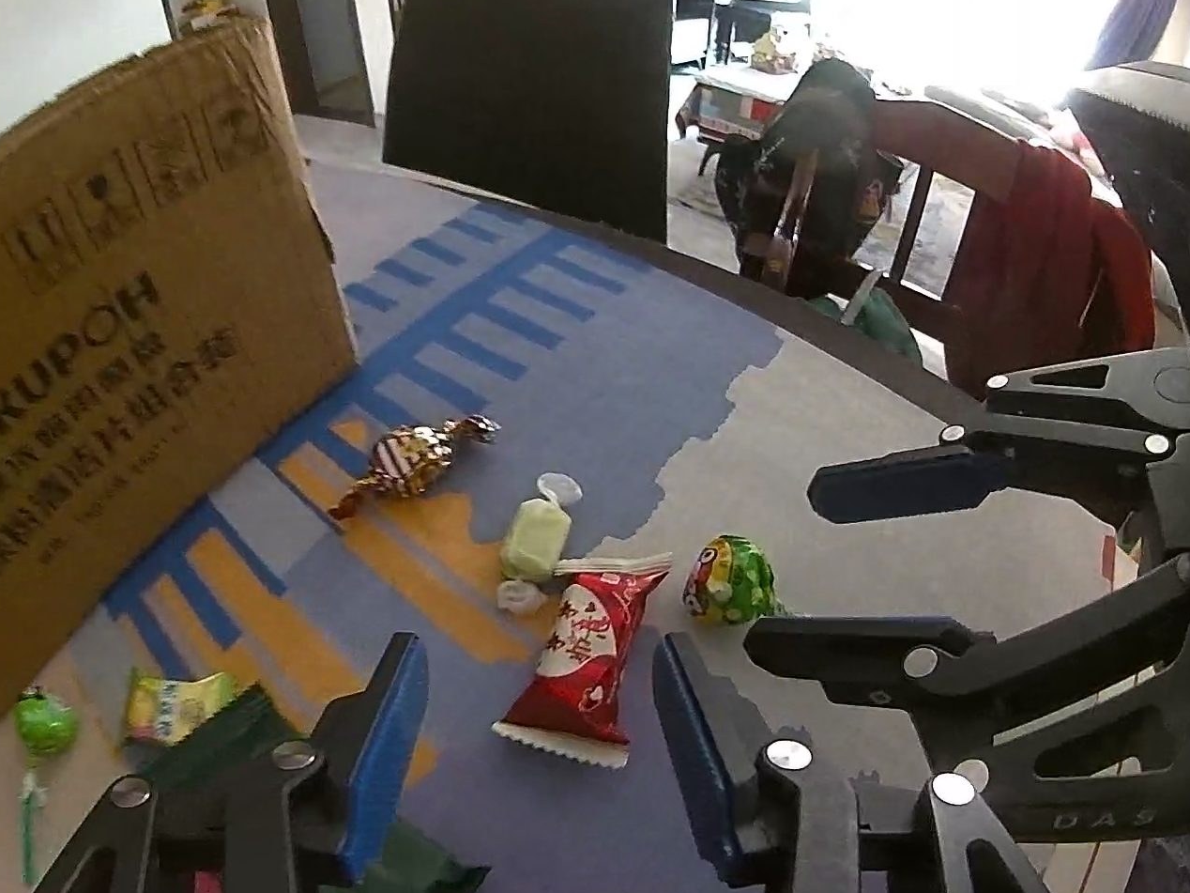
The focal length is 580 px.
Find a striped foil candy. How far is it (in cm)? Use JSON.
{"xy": [412, 460], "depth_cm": 18.5}
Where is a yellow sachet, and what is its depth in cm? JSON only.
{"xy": [173, 702], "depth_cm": 14.1}
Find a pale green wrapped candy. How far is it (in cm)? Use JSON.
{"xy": [536, 540], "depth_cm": 17.3}
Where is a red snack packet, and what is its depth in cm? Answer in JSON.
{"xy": [583, 660], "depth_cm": 14.3}
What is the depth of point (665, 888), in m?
0.124
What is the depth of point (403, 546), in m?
0.185
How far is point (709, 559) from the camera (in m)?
0.156
